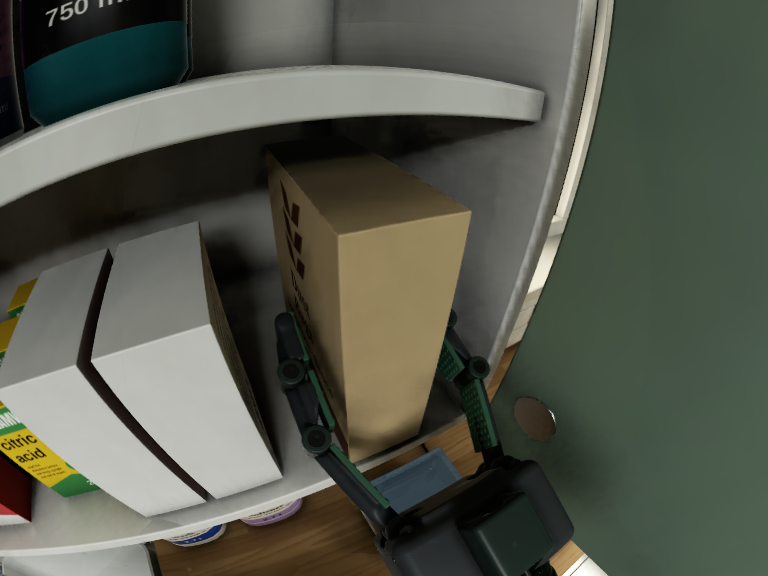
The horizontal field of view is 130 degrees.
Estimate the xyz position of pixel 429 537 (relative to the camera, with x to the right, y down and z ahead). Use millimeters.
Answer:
(21, 114, 125)

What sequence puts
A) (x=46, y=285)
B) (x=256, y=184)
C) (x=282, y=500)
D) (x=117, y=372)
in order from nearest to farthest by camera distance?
(x=117, y=372) < (x=46, y=285) < (x=282, y=500) < (x=256, y=184)

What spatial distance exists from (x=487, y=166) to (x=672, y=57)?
4.69 inches

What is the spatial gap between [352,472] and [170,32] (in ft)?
0.697

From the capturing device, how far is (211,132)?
0.079 m

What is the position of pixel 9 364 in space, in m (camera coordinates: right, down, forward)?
(-0.169, 0.035, 0.082)

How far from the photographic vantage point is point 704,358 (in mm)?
93

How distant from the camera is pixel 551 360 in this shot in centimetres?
17.1

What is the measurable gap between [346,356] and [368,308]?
2.8 centimetres

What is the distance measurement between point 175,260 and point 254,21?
27.0 cm

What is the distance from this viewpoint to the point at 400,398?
20.0 centimetres

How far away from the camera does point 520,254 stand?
176mm

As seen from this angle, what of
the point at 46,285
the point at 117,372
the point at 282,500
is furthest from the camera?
the point at 282,500

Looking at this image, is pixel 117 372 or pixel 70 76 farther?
pixel 117 372

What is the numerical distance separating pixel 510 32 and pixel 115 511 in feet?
1.339

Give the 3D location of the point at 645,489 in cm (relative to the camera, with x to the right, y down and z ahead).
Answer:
(14.6, 11.3, 12.5)

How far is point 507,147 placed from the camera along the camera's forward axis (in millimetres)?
161

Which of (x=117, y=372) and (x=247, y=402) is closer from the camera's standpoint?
(x=117, y=372)

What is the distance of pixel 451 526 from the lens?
12.9 centimetres

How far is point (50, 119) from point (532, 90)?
0.204 metres

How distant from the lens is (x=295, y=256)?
0.638 ft

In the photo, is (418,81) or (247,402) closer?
(418,81)

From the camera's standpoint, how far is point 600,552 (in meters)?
0.157
